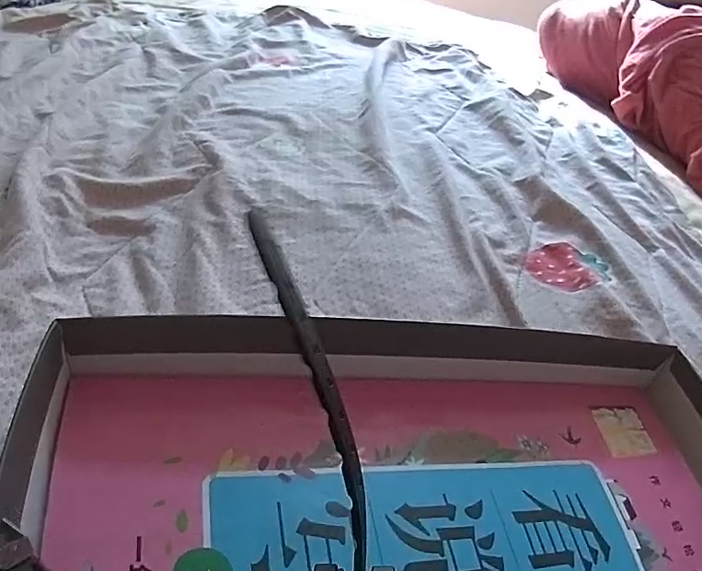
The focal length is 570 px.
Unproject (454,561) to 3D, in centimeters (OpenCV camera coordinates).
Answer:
(3.6, 9.4, 17.7)

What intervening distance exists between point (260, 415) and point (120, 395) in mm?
57

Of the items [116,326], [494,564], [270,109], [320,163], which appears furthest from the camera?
[270,109]

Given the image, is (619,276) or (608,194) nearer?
(619,276)

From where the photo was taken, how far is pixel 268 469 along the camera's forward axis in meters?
0.197

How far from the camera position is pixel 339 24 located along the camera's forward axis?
84.6 cm

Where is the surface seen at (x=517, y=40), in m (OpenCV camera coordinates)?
(0.388, -0.619, 1.258)

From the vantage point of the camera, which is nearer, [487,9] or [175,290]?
[175,290]

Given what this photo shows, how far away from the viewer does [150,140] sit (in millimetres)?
411

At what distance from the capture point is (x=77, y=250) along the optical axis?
0.990 feet

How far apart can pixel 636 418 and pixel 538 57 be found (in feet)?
3.507

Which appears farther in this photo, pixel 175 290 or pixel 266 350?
pixel 175 290

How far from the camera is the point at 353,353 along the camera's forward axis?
0.239 metres

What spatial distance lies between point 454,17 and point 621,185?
96.5cm

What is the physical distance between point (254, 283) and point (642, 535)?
0.744 ft

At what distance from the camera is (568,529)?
19.7 centimetres

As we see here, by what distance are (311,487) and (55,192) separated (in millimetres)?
267

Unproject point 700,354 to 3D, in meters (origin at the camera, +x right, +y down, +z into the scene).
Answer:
(0.239, 0.033, 0.336)

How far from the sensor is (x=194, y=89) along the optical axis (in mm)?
502

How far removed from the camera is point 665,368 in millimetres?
273

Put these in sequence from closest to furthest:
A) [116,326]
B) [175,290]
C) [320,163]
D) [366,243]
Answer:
[116,326], [175,290], [366,243], [320,163]

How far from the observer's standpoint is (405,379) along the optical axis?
24.8cm

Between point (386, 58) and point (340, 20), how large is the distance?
31.6 centimetres
